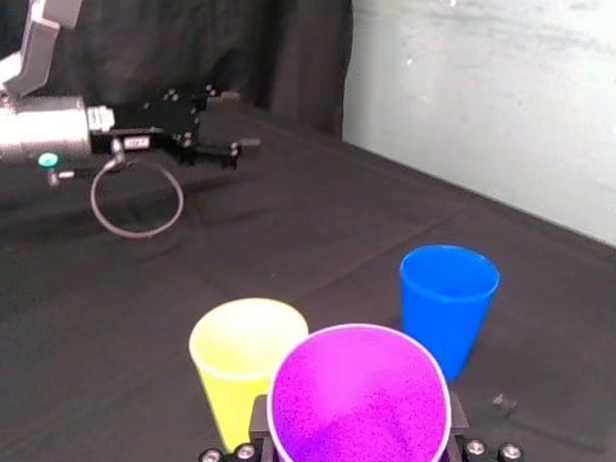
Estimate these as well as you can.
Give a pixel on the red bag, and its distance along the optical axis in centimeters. This image doesn't seem to have a red bag in it.
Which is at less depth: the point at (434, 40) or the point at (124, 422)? the point at (124, 422)
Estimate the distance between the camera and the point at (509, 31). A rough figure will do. about 80 centimetres
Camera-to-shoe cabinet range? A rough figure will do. This photo doesn't show any shoe cabinet.
